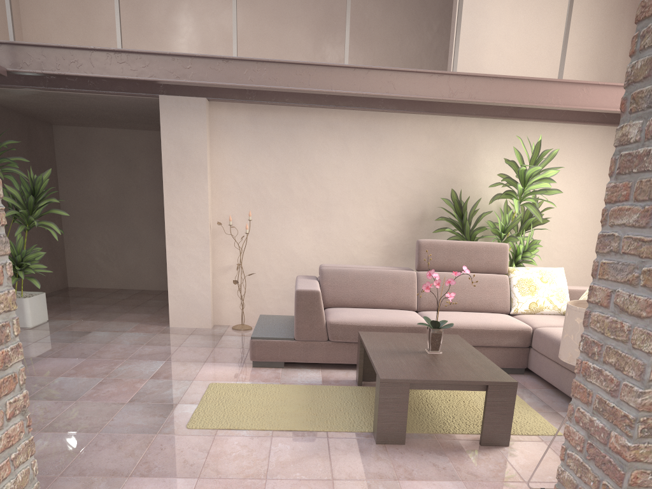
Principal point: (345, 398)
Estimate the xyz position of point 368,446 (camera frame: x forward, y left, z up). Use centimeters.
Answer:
(292, -12, -24)

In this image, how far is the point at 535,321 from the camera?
4.48m

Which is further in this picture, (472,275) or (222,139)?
(222,139)

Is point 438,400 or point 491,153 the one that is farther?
point 491,153

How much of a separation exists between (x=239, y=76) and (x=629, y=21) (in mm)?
3656

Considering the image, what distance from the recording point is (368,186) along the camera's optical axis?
550cm

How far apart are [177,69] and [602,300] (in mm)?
4091

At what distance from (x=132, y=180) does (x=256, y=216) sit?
119 inches

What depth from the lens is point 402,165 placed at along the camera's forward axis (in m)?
5.46

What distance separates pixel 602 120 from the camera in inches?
214

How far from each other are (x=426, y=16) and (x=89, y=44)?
12.7 ft

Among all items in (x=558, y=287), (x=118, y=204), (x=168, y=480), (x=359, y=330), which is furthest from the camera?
(x=118, y=204)

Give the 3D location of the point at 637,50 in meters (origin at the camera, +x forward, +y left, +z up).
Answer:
(1.62, -0.82, 0.97)

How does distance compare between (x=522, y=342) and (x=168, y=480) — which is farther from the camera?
(x=522, y=342)

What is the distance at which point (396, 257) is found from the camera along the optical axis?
5712 mm

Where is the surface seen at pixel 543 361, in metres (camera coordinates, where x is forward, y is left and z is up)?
(4.15, -1.42, 0.26)

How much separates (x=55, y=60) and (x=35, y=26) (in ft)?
9.47

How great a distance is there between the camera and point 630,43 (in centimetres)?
536

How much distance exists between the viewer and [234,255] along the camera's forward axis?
5602 mm

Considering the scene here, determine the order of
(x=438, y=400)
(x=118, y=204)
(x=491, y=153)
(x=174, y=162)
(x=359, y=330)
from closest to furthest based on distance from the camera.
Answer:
(x=438, y=400) < (x=359, y=330) < (x=174, y=162) < (x=491, y=153) < (x=118, y=204)

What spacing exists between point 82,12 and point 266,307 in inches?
160

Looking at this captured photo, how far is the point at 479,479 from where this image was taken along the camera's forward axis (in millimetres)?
2607

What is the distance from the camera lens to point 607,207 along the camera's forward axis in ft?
5.76
